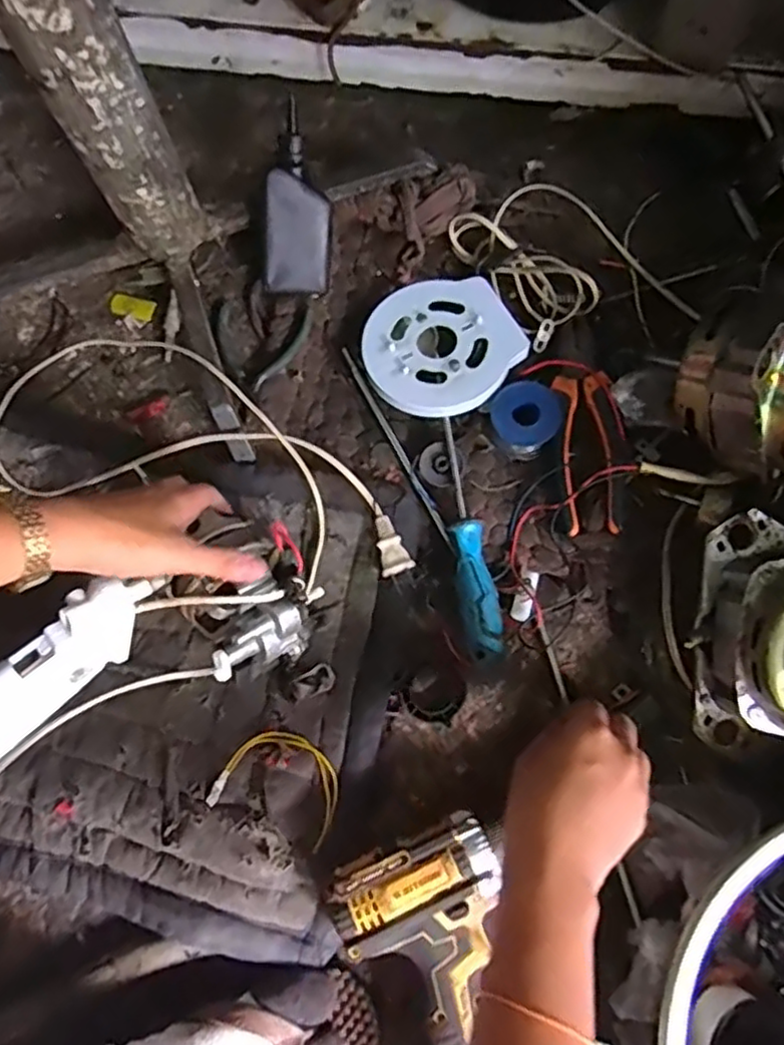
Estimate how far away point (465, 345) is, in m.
0.545
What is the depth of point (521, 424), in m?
0.531
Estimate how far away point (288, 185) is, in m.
0.519
